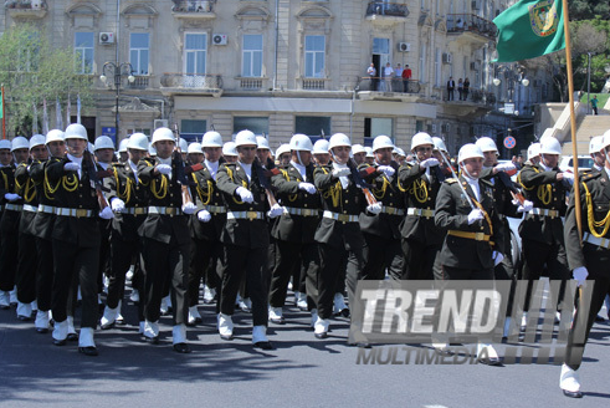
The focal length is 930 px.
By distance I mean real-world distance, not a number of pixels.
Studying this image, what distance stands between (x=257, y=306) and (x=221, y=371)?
1284mm

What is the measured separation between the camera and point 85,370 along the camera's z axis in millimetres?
8376

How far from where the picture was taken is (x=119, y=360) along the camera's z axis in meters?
8.87

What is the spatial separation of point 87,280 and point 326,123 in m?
35.3

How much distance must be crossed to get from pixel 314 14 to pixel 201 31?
550 centimetres

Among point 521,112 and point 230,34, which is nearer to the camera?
point 230,34

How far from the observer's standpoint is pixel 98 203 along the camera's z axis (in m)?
9.47

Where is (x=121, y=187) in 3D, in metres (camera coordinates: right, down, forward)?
(-2.01, -0.18, 10.14)

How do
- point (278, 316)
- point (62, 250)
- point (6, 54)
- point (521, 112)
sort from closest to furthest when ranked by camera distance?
point (62, 250)
point (278, 316)
point (6, 54)
point (521, 112)

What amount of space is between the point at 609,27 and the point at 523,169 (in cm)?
6736

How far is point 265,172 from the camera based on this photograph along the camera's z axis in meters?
10.1

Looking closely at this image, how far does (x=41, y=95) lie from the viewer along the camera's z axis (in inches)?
1602

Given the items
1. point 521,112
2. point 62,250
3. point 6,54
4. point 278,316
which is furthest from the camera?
point 521,112

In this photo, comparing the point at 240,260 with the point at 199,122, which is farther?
the point at 199,122

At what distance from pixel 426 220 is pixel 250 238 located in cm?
213

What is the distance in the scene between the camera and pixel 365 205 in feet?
34.9

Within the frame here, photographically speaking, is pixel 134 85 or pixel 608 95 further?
pixel 608 95

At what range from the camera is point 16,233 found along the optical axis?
11.8 meters

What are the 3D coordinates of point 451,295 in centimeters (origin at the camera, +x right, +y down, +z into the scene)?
(147, 91, 931)

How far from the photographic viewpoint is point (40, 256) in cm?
986

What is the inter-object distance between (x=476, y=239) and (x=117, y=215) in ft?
14.1

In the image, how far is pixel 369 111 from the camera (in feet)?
145

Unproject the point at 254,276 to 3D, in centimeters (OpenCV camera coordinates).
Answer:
(-53, 75, 962)
